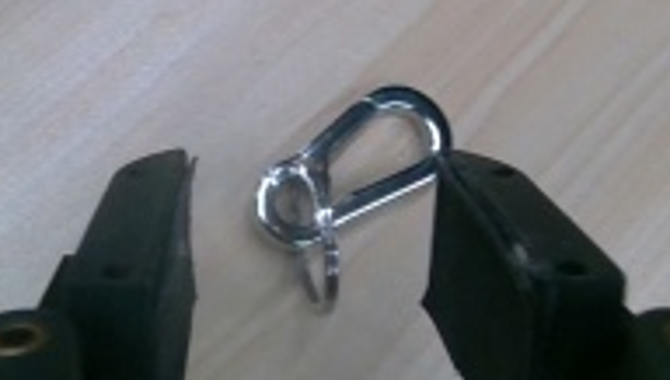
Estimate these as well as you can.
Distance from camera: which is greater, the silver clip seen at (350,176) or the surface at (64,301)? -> The silver clip seen at (350,176)
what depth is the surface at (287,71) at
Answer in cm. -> 16 centimeters
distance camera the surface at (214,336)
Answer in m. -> 0.15 meters
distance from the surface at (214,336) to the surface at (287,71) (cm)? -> 6 centimeters
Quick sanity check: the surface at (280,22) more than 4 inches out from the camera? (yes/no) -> Yes
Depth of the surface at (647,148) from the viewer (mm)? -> 189 millimeters
